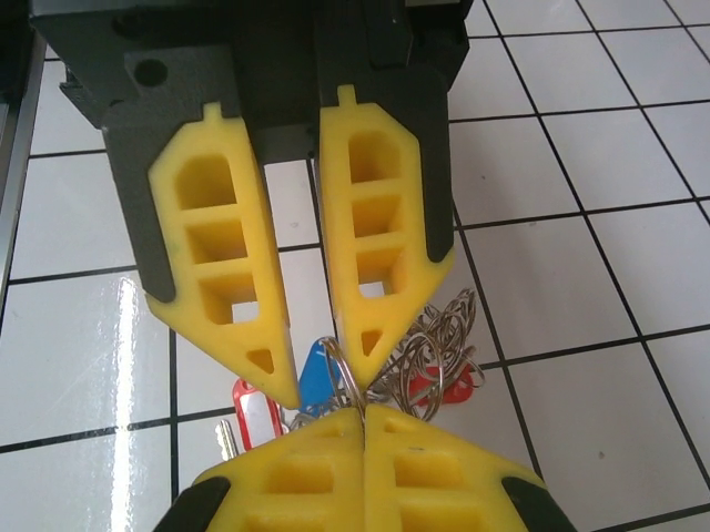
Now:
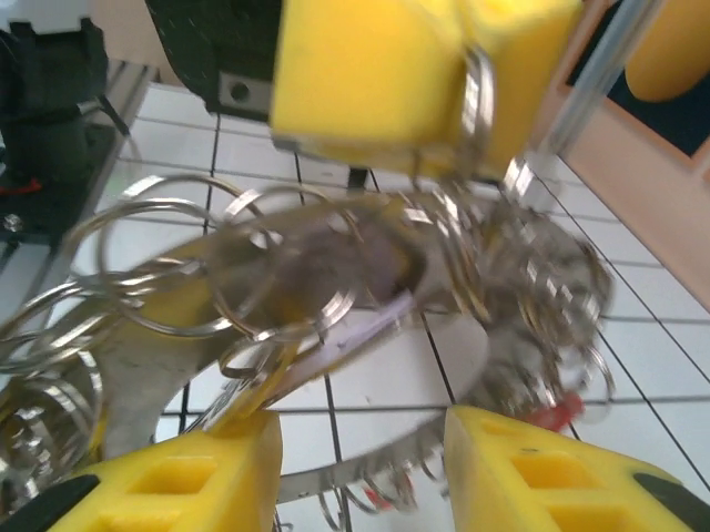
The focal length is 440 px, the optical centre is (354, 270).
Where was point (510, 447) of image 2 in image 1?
on the gripper
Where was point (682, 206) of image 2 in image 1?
out of view
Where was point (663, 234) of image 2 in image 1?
out of view
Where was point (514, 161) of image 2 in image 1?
moved
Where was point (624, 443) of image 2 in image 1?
[655, 250]
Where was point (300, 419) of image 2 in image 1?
[289, 256]
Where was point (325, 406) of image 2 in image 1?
[316, 240]
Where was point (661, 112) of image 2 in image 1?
out of view
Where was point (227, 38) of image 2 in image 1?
out of view
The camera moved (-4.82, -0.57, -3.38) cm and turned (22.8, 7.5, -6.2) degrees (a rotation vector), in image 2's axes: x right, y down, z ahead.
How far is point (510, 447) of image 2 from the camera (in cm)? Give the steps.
Same point in image 1: it moves with the camera, so can't triangulate
Depth ≈ 7.2 cm
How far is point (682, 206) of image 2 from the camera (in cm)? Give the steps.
Same point in image 1: out of view, so can't triangulate
Depth ≈ 62.6 cm
